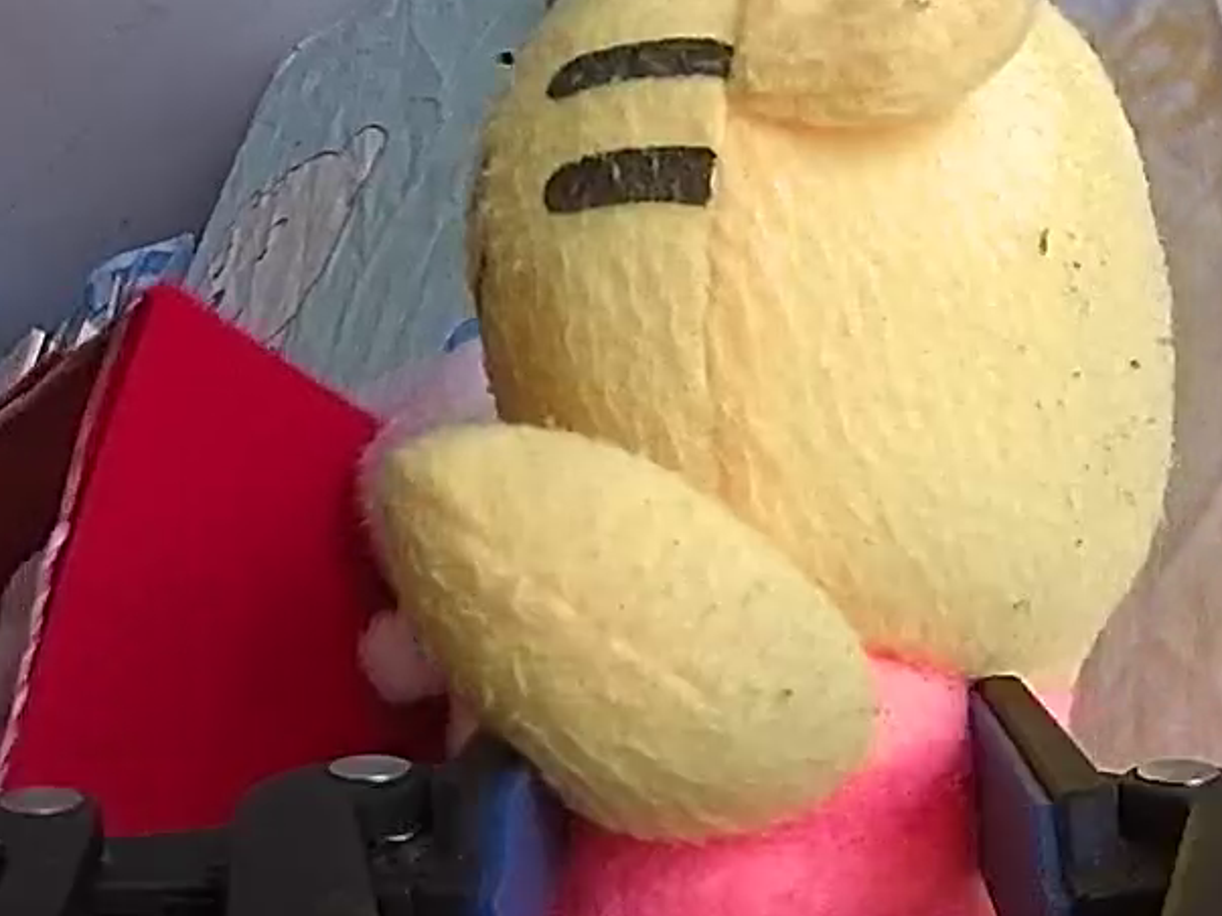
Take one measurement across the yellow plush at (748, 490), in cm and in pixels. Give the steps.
True size ≈ 6.4 cm
Endpoints: (497, 410), (1113, 606)
Size in the image = √((1113 - 497)² + (606 - 410)²) = 646 px
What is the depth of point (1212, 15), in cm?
33.3
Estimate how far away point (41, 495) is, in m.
0.394
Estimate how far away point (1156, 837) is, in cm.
9.7
